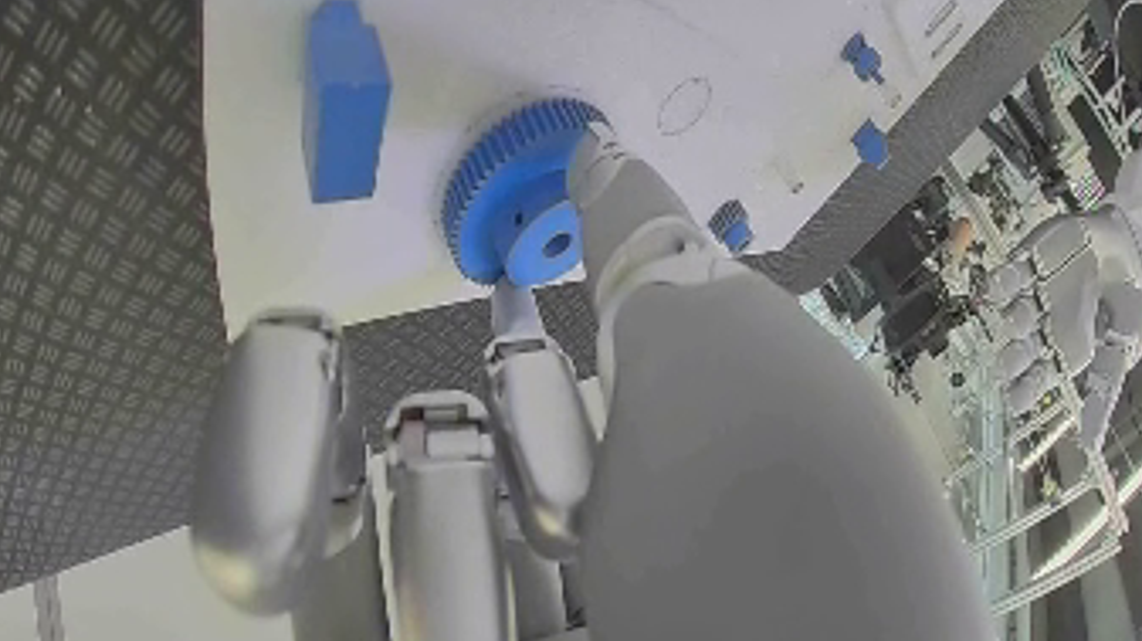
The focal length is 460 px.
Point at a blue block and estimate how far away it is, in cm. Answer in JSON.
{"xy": [343, 79], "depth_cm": 5.9}
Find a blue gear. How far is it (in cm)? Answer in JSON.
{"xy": [506, 208], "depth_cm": 12.9}
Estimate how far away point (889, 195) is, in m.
0.533
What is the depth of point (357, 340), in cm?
15.7
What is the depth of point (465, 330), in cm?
20.7
